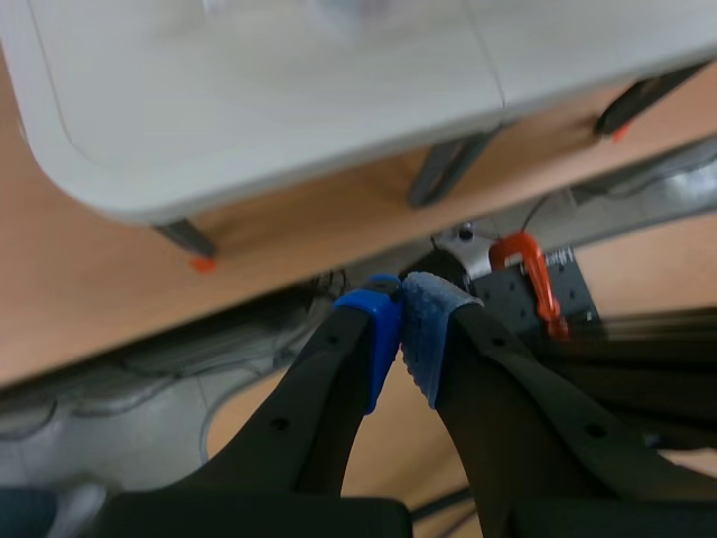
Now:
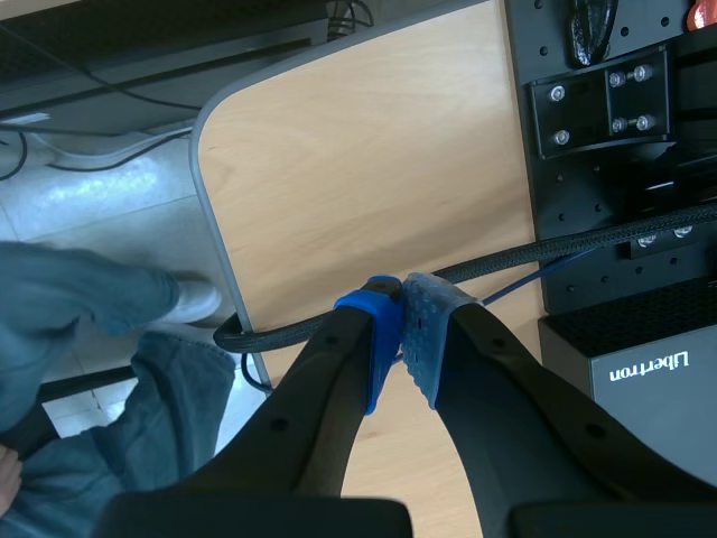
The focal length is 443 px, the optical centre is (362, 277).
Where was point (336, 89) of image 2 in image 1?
hidden
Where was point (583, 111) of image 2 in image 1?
hidden
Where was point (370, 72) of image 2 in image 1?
hidden
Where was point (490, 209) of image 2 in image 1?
[432, 446]
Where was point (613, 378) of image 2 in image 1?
out of view
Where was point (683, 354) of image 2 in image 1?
out of view
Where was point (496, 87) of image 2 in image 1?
hidden
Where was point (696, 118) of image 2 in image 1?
hidden
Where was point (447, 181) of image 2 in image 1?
[396, 428]
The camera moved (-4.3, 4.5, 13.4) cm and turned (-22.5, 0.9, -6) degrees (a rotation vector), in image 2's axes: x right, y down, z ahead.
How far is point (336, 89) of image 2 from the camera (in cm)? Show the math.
In image 1: hidden, so can't triangulate
Depth ≈ 29.9 cm
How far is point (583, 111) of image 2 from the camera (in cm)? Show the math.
In image 1: hidden, so can't triangulate
Depth ≈ 30.4 cm
